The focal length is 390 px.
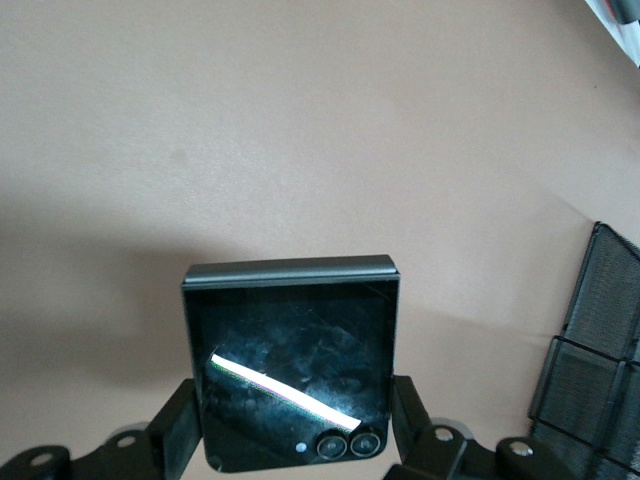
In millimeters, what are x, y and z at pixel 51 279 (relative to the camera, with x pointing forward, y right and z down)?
(199, -141, 18)

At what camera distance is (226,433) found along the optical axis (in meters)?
0.143

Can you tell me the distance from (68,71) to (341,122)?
15.8 centimetres

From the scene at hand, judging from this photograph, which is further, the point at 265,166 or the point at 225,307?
the point at 265,166

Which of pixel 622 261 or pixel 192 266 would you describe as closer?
pixel 192 266

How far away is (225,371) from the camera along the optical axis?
13.5 cm

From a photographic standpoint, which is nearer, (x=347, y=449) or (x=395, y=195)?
(x=347, y=449)

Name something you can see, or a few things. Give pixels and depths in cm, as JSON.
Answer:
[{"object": "small squarish black phone", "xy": [291, 362], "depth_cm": 13.8}]

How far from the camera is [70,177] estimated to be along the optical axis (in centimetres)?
19.8

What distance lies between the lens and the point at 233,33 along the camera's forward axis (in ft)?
0.742

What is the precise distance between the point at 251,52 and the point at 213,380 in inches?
7.48

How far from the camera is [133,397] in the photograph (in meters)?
0.224

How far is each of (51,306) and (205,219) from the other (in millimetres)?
91

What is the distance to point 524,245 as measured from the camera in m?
0.371

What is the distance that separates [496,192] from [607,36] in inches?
8.61

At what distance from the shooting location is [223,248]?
23.9 centimetres

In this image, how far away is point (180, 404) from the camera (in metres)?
0.134

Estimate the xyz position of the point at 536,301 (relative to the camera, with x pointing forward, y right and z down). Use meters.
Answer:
(0.391, 0.217, 0.058)
